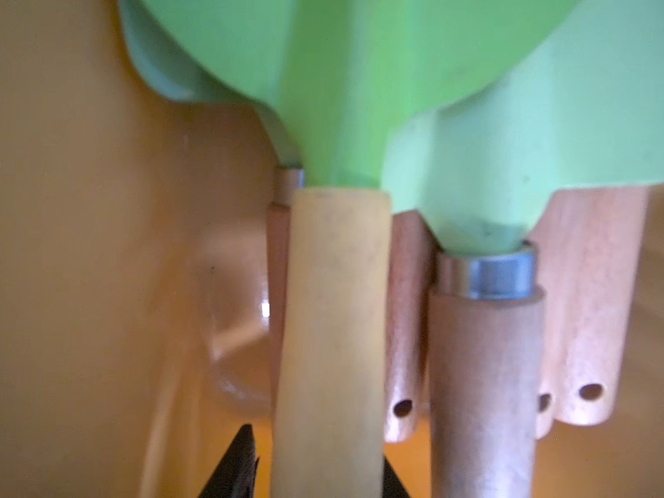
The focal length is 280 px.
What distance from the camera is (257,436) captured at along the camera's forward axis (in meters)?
0.108

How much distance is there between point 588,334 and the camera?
0.287 ft

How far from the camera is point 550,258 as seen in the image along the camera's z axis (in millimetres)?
77

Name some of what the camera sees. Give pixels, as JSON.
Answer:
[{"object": "lime-green small shovel", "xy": [340, 64]}]

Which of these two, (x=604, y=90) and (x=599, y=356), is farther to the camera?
(x=599, y=356)

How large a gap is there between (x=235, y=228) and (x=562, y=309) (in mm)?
96

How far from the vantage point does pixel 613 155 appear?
64 millimetres

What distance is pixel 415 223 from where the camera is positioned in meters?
0.064

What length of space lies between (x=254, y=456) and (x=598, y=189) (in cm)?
11.3

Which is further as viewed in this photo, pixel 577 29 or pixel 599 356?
pixel 599 356

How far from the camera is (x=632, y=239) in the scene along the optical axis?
80mm

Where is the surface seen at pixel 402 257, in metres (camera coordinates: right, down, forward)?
(0.016, 0.002, 0.065)

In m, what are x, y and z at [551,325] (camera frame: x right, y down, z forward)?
(0.061, 0.021, 0.085)

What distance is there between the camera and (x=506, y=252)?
0.202ft

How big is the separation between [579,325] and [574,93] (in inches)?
2.39

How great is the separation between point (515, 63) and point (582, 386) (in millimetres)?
92

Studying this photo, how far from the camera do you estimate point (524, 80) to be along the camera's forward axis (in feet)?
0.187
